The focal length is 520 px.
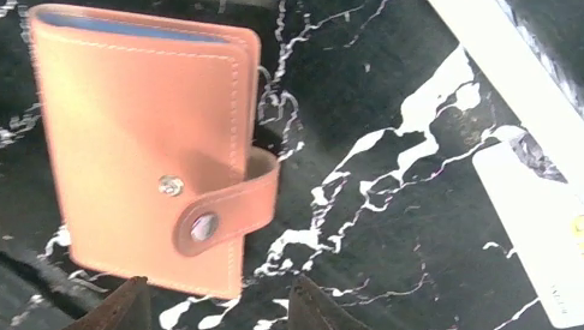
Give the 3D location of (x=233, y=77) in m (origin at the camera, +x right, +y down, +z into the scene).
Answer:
(-0.017, -0.025, 0.151)

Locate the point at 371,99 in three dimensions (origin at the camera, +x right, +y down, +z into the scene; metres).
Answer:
(0.024, -0.020, 0.172)

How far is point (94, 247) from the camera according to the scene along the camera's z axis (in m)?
0.201

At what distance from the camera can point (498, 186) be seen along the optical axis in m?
0.180

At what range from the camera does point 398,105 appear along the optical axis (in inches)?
6.74

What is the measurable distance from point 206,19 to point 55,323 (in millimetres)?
198

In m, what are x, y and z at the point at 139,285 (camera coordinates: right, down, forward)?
(-0.039, 0.031, 0.129)

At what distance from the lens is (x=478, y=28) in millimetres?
116

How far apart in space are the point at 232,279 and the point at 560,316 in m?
0.124

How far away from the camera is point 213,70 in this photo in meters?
0.150

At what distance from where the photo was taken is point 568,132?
12.5 cm

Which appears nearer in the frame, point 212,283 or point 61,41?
point 61,41

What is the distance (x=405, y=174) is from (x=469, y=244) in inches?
1.46

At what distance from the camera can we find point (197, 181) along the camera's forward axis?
0.567 ft

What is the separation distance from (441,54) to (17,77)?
0.148 meters

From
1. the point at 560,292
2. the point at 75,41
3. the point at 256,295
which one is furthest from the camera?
the point at 256,295

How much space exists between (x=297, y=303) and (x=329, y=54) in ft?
0.255

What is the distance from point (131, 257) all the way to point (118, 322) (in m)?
0.106

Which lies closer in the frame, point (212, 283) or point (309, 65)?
point (309, 65)

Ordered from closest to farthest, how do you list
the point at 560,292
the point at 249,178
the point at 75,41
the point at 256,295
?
the point at 75,41 → the point at 249,178 → the point at 560,292 → the point at 256,295

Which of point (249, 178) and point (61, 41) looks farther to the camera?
point (249, 178)

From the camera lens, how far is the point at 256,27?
0.165 m

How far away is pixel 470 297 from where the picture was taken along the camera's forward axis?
207mm
